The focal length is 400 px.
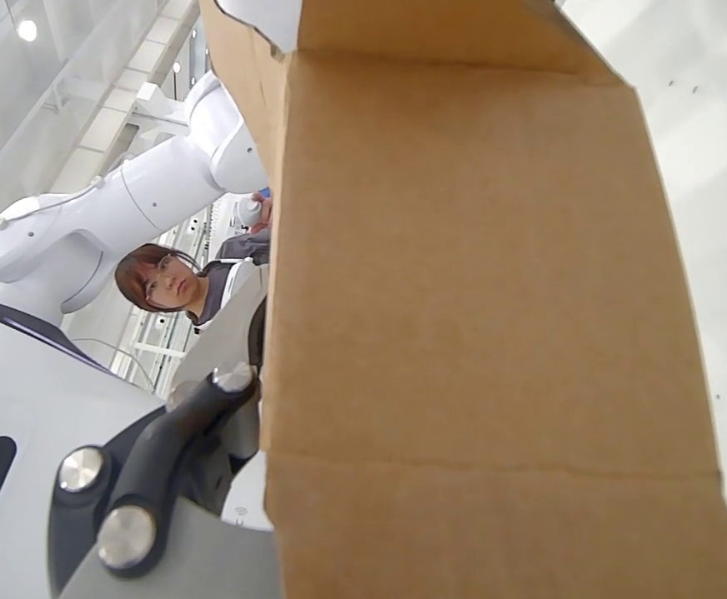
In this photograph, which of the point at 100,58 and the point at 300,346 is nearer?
the point at 300,346

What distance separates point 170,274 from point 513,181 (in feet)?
3.440

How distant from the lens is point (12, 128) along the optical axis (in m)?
3.651

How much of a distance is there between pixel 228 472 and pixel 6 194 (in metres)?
5.540

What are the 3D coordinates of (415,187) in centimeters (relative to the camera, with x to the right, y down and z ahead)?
(0.8, -1.8, 6.3)

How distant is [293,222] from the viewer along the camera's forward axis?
0.058 metres

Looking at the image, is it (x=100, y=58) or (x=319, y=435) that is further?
(x=100, y=58)

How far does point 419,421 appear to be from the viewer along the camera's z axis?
5.4 centimetres

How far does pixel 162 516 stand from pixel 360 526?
31 millimetres

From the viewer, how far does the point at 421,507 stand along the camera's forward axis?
52 millimetres

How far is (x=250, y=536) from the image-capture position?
2.27 inches

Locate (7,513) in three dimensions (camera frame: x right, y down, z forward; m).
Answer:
(-0.271, 0.169, 0.268)

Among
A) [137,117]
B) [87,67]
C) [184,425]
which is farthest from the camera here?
[137,117]

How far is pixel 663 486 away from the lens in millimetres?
55

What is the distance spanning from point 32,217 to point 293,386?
18.88 inches

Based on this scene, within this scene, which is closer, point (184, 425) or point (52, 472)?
point (184, 425)

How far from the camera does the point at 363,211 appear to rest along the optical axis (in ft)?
0.197

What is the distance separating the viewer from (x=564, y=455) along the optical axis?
0.055m

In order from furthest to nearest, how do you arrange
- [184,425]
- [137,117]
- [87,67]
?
[137,117], [87,67], [184,425]

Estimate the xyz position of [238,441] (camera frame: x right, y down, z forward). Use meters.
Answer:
(-0.026, 0.029, 0.082)

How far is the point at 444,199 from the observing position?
0.063m

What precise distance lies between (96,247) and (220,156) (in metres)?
0.208
